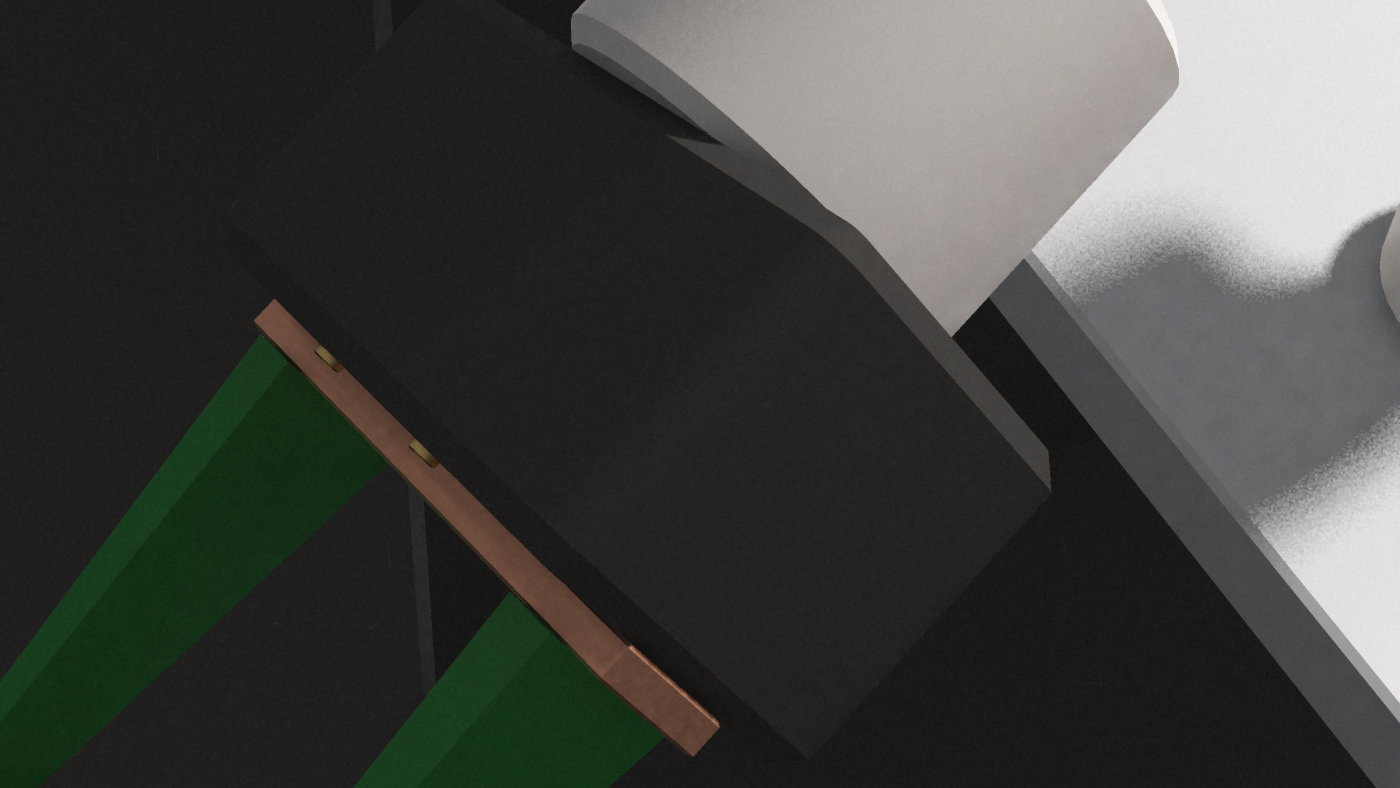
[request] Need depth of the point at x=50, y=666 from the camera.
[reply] 400 mm
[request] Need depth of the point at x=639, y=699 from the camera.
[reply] 327 mm
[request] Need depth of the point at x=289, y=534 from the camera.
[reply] 412 mm
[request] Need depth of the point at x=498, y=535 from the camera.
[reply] 351 mm
